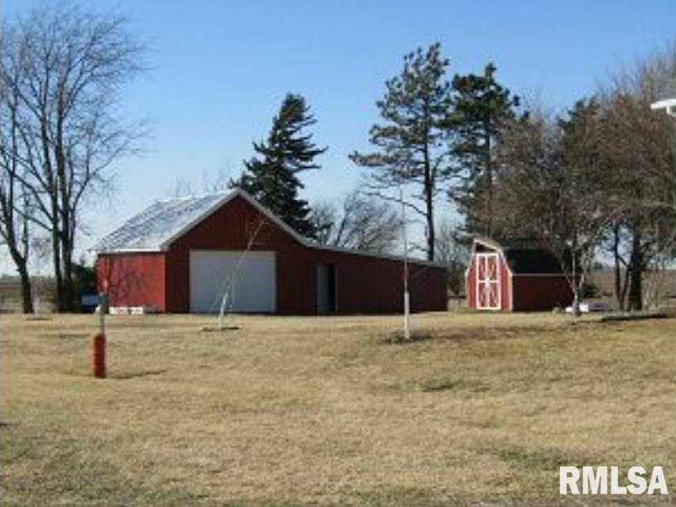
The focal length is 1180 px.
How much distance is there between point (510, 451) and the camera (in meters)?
10.7

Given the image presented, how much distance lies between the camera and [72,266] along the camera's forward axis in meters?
46.3

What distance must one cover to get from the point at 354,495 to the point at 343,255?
112ft

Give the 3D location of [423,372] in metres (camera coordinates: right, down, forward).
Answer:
(1.25, 1.74, 17.26)

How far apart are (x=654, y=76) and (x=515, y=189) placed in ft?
21.4

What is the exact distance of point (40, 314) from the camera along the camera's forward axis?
34.2 metres

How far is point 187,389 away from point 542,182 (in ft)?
88.8

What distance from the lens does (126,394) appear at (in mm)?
13963

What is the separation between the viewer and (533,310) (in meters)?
45.9

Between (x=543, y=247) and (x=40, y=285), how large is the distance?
20.2 metres

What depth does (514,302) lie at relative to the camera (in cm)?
4609

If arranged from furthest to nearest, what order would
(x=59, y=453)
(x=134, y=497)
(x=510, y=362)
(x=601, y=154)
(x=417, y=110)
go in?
(x=417, y=110) > (x=601, y=154) > (x=510, y=362) > (x=59, y=453) > (x=134, y=497)

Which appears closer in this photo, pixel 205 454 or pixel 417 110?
pixel 205 454

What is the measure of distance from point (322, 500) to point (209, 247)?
30.5 m

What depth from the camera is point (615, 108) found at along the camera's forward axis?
1565 inches

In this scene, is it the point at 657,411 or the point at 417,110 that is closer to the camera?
the point at 657,411

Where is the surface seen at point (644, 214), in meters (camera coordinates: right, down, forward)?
(9.51, -1.21, 36.62)

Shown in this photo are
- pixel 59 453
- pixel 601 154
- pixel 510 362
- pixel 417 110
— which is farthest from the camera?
pixel 417 110

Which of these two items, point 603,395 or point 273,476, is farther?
point 603,395

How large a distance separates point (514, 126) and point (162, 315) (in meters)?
15.7

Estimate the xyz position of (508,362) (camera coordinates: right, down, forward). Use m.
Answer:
(2.60, 1.67, 18.04)

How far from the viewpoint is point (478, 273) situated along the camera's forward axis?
49.5 metres

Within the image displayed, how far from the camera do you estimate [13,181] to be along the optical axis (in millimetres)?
10050
